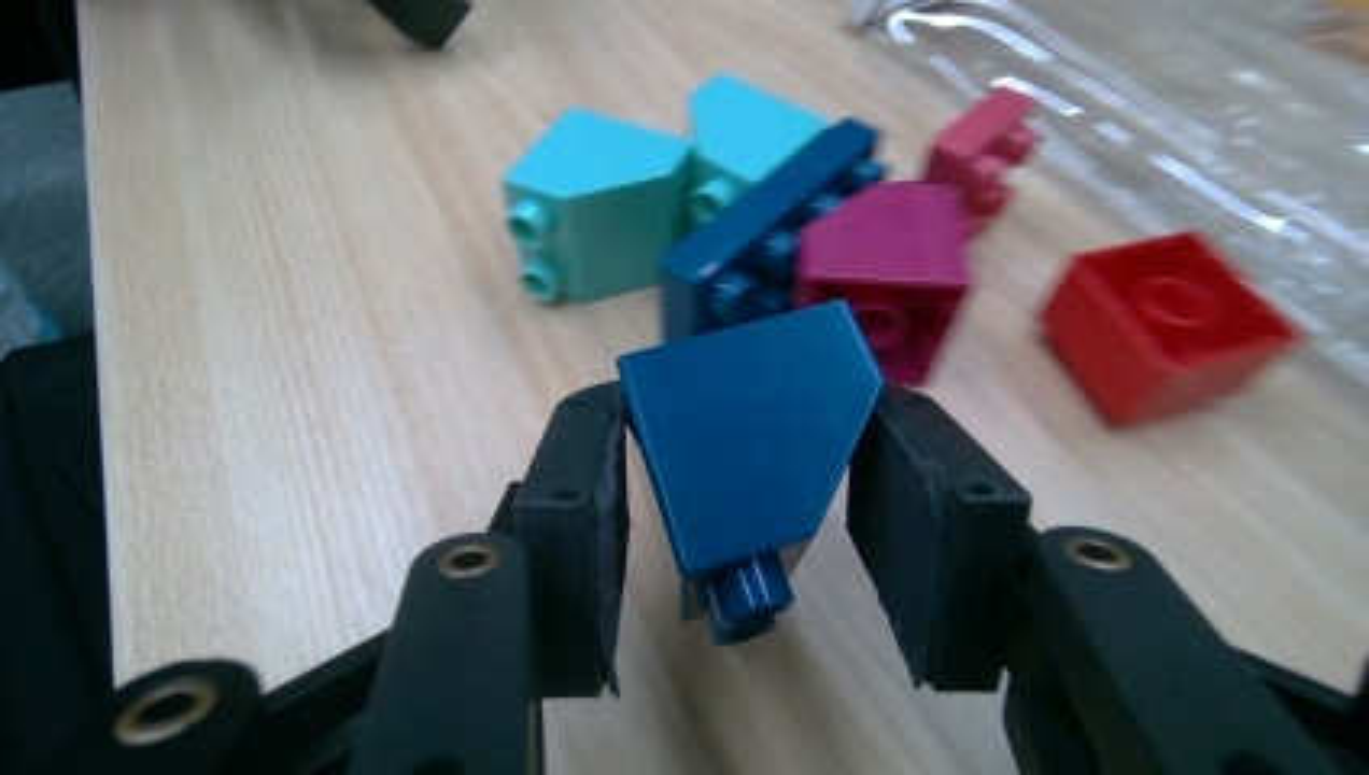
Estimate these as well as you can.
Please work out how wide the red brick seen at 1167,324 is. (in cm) roughly 3.7 centimetres
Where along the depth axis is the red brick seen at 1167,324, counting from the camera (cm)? I'd say 13.6 centimetres.
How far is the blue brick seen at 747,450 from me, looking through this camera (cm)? About 8.4 centimetres.
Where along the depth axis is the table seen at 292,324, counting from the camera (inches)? The camera is 6.3 inches from the table seen at 292,324.
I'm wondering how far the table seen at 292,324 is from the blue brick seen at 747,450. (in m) The distance is about 0.126 metres.
